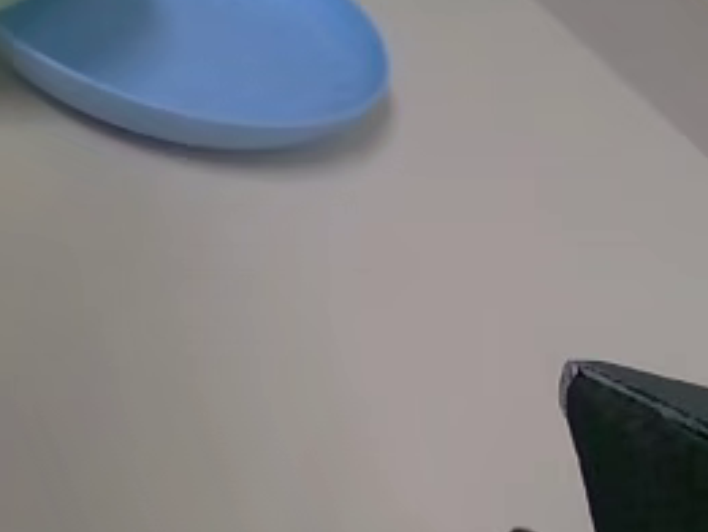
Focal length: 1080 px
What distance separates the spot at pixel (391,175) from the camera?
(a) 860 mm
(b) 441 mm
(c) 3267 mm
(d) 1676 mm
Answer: b
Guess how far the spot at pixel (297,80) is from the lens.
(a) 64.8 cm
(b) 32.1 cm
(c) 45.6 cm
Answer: c
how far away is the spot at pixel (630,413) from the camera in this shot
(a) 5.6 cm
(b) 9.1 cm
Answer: b
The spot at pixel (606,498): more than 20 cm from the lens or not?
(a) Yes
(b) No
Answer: b
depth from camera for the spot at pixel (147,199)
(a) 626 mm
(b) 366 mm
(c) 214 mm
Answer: b
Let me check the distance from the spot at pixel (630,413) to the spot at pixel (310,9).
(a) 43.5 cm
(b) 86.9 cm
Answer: a
